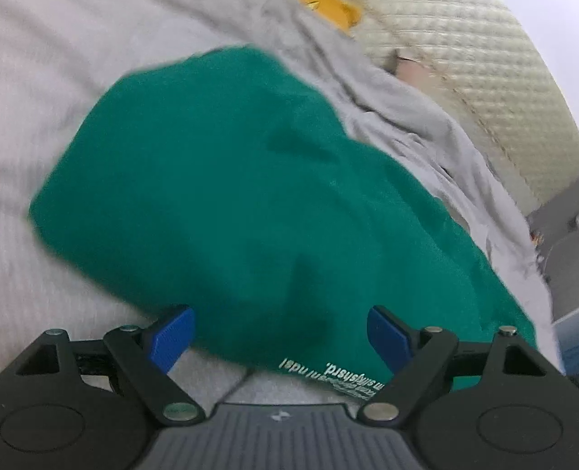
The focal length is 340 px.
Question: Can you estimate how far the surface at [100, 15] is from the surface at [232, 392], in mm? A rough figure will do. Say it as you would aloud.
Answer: Three hundred ninety-two millimetres

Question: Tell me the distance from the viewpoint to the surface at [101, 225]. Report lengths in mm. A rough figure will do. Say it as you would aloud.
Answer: One hundred forty-eight millimetres

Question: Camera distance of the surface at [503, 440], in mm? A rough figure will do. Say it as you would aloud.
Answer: Forty-five millimetres

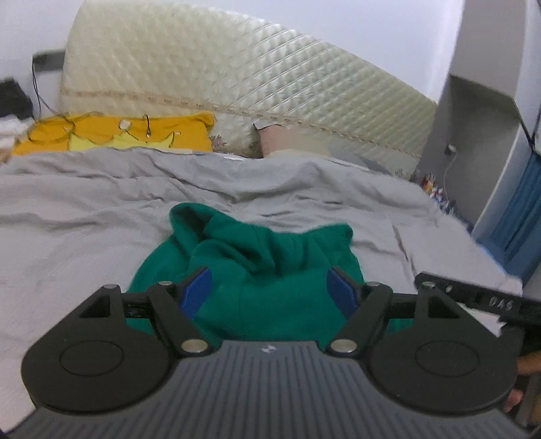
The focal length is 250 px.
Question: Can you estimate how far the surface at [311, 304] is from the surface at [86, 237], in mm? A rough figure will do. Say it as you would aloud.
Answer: Three hundred sixty-nine millimetres

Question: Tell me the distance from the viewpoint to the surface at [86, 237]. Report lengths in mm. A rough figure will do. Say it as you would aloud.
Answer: Three hundred forty-four millimetres

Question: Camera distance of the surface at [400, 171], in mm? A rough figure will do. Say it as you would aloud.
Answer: One thousand three hundred one millimetres

